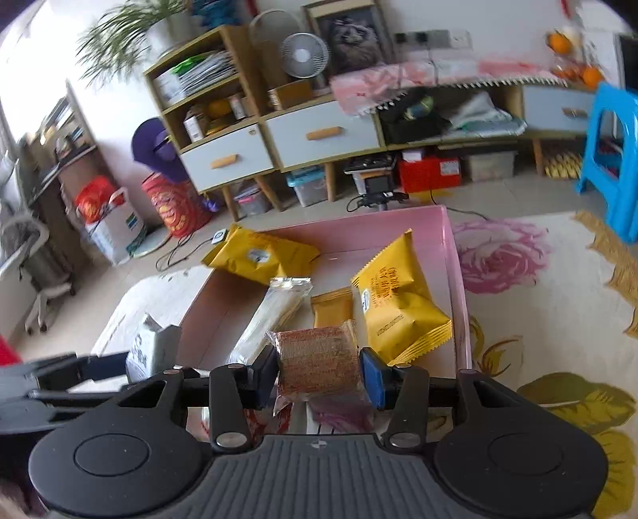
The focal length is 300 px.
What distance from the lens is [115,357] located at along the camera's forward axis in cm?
18.4

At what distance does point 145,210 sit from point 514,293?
6.207 feet

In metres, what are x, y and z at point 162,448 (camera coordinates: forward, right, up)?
(0.048, -0.033, -0.034)

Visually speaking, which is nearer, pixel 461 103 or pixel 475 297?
pixel 475 297

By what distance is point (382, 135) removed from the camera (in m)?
0.923

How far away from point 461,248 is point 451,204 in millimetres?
739

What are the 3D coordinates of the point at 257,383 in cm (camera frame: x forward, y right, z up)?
(9.6, -2.1, -3.4)

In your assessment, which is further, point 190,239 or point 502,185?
point 190,239

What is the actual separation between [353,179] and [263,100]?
19.21 inches

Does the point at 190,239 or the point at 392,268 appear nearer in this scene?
the point at 392,268

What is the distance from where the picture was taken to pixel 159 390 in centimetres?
7.8

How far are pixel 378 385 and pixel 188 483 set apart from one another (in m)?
0.072

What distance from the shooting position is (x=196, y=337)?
0.933 ft

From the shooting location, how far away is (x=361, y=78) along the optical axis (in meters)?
0.823

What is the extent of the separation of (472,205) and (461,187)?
0.140 m

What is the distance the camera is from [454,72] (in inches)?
28.67

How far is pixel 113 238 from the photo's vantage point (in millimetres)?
1369

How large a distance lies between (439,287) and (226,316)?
22.9 cm

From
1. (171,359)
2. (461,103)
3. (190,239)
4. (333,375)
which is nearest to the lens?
(333,375)

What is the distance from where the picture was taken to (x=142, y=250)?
1453mm

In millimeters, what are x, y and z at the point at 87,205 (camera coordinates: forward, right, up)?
(1212, -1268, 420)

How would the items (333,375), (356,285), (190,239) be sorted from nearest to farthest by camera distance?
(333,375), (356,285), (190,239)

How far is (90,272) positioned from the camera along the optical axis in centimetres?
161.7
